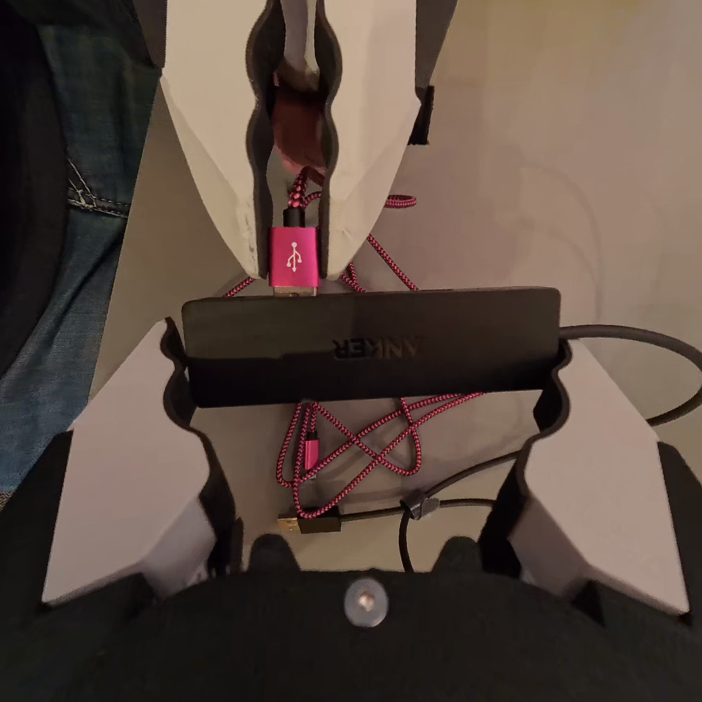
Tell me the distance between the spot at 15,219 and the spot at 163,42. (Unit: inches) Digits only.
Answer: 9
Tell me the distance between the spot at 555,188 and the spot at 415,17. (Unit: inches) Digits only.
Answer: 8
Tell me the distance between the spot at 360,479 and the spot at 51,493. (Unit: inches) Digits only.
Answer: 7
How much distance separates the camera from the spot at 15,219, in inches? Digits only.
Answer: 10
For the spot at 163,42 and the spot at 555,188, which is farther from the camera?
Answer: spot at 555,188
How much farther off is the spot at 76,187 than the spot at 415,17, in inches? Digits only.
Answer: 7
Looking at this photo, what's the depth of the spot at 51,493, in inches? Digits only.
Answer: 3
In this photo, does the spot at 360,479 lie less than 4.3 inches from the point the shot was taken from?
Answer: No.
